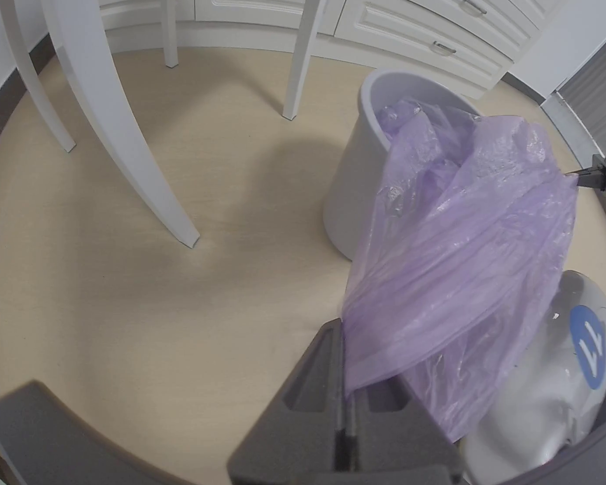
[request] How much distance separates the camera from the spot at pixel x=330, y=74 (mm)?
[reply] 554 mm
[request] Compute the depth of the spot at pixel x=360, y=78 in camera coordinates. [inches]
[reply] 22.8 in
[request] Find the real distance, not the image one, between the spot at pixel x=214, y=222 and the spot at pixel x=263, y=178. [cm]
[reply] 11.8 cm
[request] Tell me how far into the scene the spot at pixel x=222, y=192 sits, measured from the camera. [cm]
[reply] 37.9 cm
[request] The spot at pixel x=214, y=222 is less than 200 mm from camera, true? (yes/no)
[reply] no
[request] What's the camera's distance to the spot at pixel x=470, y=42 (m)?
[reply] 0.459 m
